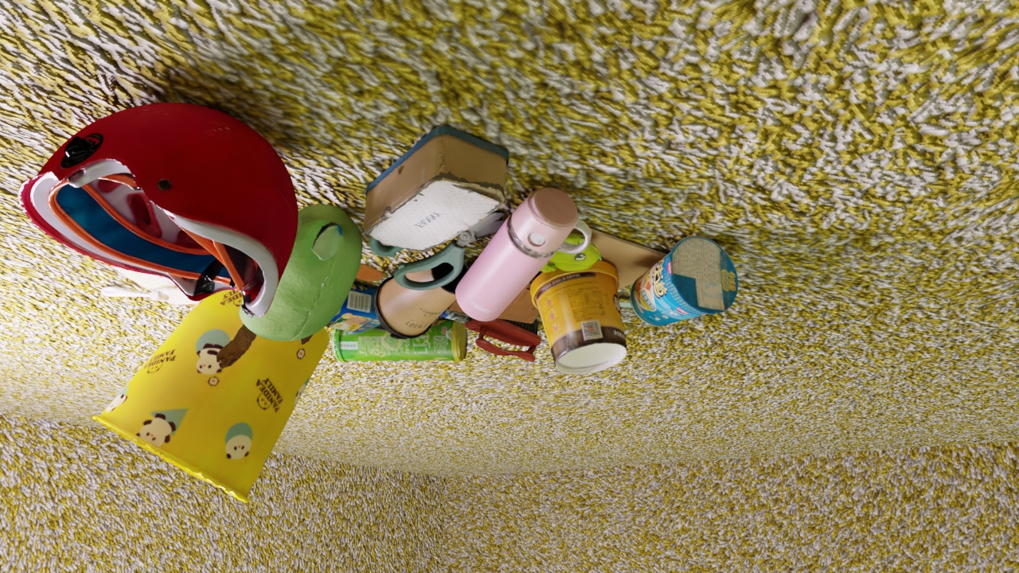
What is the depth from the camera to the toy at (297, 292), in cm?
83.9
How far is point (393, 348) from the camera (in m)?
1.181
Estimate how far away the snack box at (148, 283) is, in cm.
104.4
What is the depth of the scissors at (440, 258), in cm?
86.8
